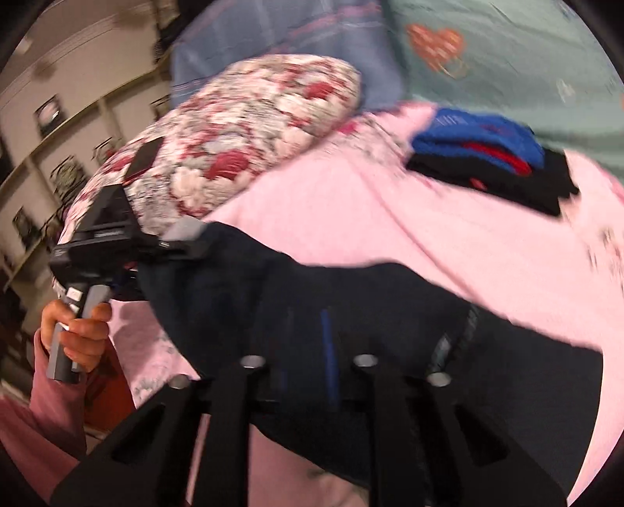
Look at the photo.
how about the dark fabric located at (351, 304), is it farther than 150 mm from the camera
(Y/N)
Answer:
Y
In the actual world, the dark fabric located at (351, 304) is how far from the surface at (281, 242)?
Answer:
Roughly 15.0 cm in a straight line.
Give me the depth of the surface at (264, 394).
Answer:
7.0 cm or so.
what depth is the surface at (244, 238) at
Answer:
Roughly 25.1 cm.
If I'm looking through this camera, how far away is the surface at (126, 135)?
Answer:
I'd say 147.1 cm.
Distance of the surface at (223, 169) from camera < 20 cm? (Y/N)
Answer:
N
